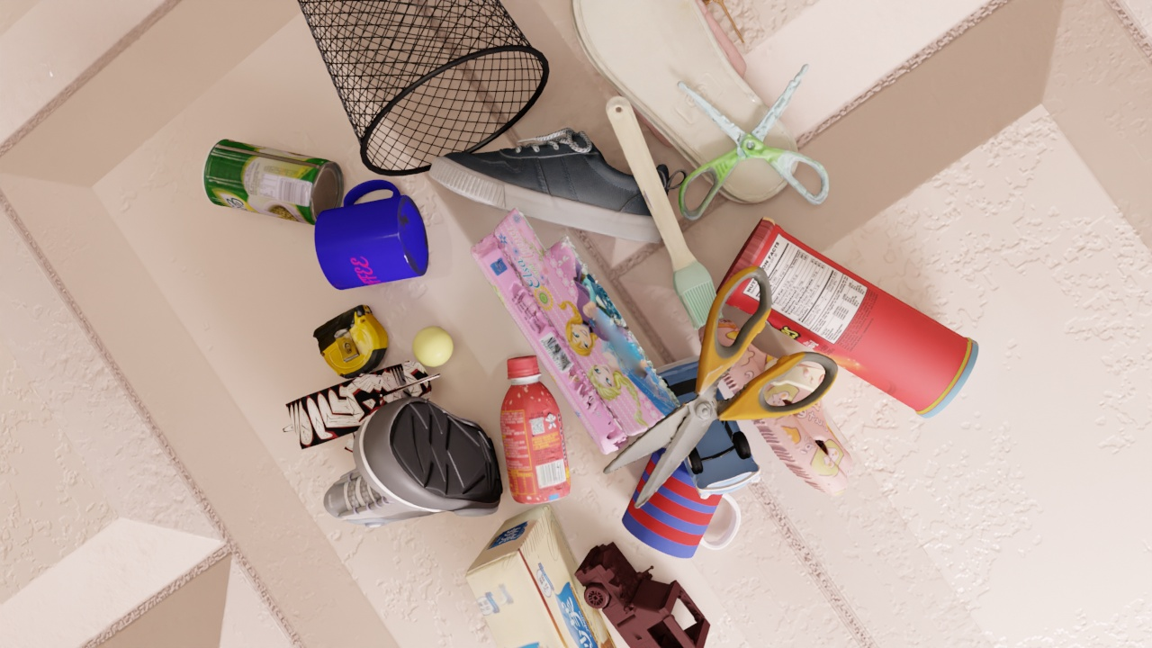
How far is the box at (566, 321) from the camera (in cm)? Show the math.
Opposite edges: (505, 216), (645, 431)
Actual size across the view ≈ 23.1 cm
Size in pixels = sqrt((645 - 505)^2 + (431 - 216)^2) = 257 px
Focal length ≈ 830 px
Depth = focal length * actual size / size in pixels = 830 * 23.1 / 257 = 74.6 cm
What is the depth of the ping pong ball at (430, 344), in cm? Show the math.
Opposite edges: (433, 325), (433, 368)
Actual size across the view ≈ 4.2 cm
Size in pixels = 368 - 325 = 43 px
Depth = focal length * actual size / size in pixels = 830 * 4.2 / 43 = 81.1 cm
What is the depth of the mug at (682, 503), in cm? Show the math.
Opposite edges: (636, 484), (729, 542)
Actual size across the view ≈ 10.3 cm
Size in pixels = sqrt((729 - 636)^2 + (542 - 484)^2) = 110 px
Depth = focal length * actual size / size in pixels = 830 * 10.3 / 110 = 77.7 cm
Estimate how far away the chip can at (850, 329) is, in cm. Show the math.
Opposite edges: (736, 255), (961, 389)
Actual size across the view ≈ 23.3 cm
Size in pixels = sqrt((961 - 736)^2 + (389 - 255)^2) = 262 px
Depth = focal length * actual size / size in pixels = 830 * 23.3 / 262 = 73.8 cm
